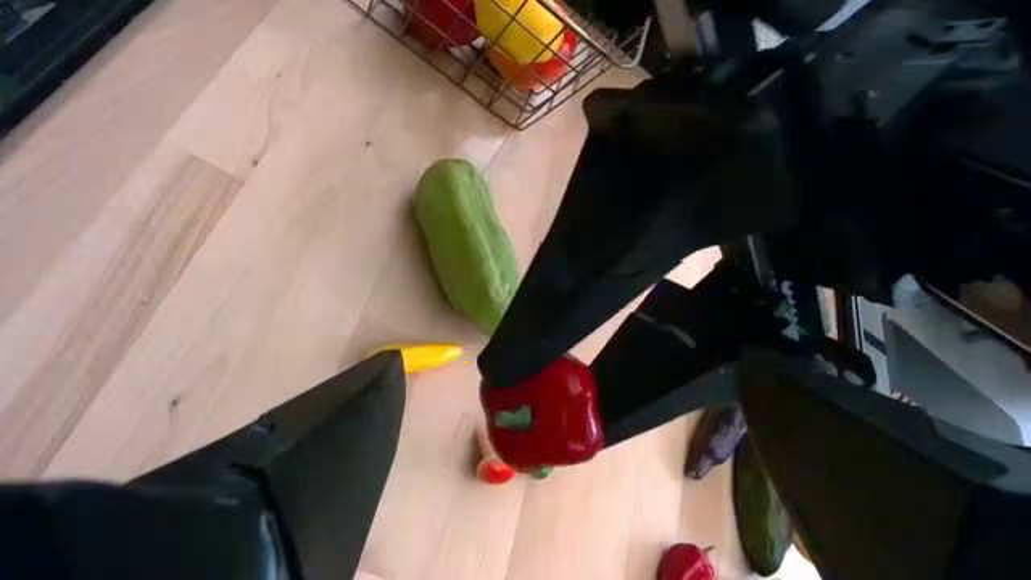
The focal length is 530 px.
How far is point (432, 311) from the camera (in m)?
0.351
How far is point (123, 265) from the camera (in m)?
0.264
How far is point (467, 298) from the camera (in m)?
0.336
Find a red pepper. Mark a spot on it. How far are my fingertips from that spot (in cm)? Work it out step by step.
Where the fingertips would meet: at (564, 381), depth ≈ 10.9 cm
Red pepper: at (542, 411), depth ≈ 12.1 cm
Ahead = object depth - fingertip depth = 12.1 - 10.9 = 1.2 cm
Right of the fingertips ≈ -0.4 cm
Down from the fingertips ≈ 0.9 cm
Total distance = √(ahead² + right² + down²) = √(1.2² + (-0.4)² + 0.9²) = 1.6 cm
